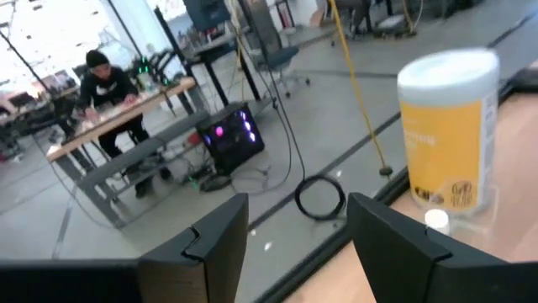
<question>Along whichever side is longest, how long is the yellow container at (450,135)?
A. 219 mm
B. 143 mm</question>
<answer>A</answer>
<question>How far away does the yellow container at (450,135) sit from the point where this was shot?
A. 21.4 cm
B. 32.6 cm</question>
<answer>B</answer>
